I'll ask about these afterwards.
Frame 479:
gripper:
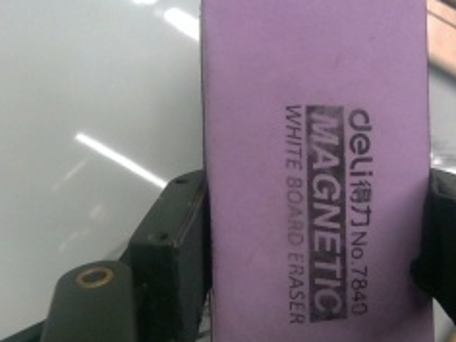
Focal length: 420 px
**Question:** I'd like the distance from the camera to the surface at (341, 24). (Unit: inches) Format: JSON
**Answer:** {"estimate_in": 3.4}

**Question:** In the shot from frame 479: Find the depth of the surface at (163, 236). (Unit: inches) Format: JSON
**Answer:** {"estimate_in": 2.9}

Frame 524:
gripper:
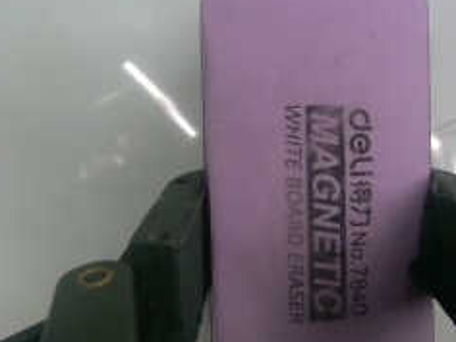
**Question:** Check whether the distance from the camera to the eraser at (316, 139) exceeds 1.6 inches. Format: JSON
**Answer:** {"estimate": true}

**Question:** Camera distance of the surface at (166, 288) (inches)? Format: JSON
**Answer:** {"estimate_in": 2.8}

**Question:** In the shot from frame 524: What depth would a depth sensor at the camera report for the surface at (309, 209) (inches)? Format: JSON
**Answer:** {"estimate_in": 3.4}

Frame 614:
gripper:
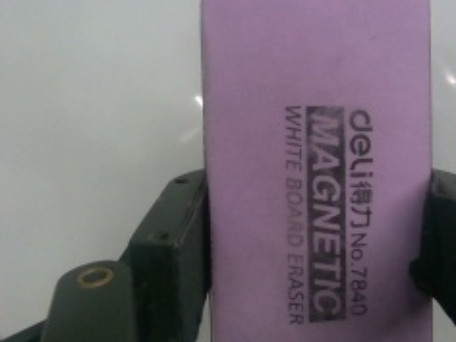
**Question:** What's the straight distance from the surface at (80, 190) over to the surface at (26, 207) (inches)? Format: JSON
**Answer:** {"estimate_in": 1.0}

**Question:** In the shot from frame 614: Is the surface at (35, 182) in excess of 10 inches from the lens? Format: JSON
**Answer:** {"estimate": false}

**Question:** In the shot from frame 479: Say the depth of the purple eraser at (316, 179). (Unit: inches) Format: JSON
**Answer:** {"estimate_in": 3.4}

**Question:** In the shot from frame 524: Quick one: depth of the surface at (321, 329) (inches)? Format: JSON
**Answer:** {"estimate_in": 3.5}

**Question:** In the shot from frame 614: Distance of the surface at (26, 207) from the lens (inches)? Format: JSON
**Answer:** {"estimate_in": 8.1}

